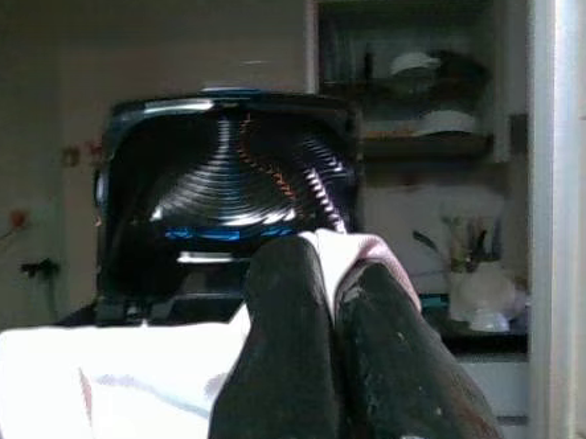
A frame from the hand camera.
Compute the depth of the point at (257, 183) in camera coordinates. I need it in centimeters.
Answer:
92.3 cm
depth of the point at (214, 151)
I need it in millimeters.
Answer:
926 mm
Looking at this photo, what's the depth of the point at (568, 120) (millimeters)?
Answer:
808 mm
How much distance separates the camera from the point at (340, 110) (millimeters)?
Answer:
954 mm
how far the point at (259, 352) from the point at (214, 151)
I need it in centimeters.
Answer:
88.1 cm
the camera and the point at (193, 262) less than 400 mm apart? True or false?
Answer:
false
